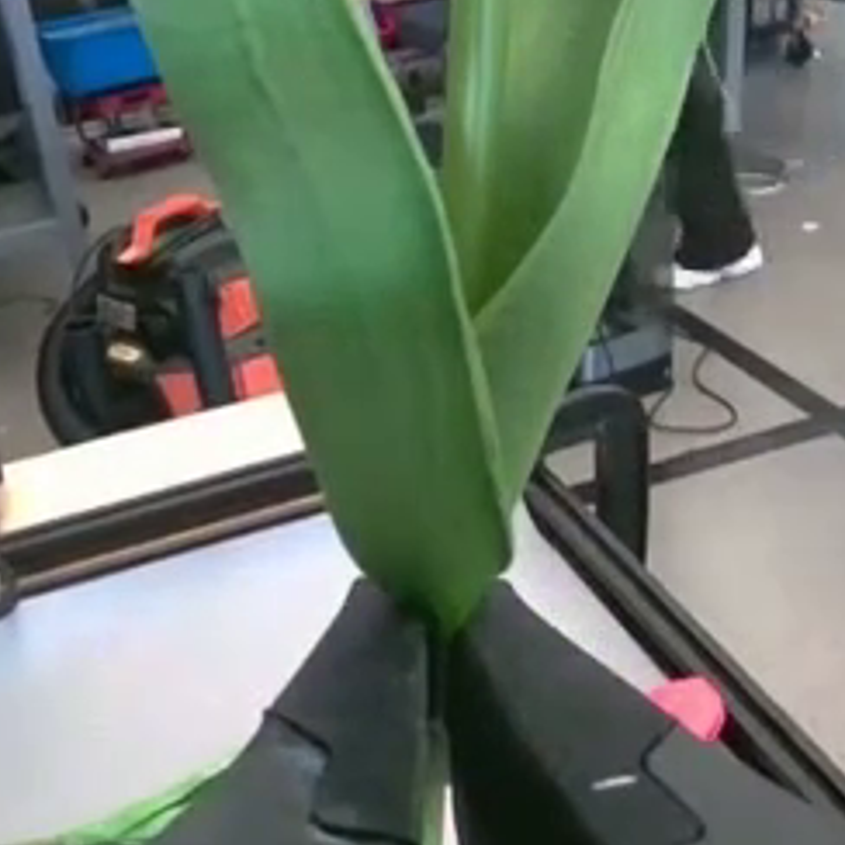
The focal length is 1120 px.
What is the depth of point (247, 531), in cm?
61.5
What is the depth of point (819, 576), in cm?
179.2
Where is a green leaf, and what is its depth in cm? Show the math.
Pixel: (268, 53)
Opposite edges: (233, 224), (417, 153)
Span in pixels = √((417 − 233)² + (224 − 153)²) = 197 px
Physical span ≈ 1.6 cm
Distance from the camera = focal length × physical span ÷ span in pixels = 1120 × 1.6 ÷ 197 = 9.1 cm
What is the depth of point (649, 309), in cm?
235.7
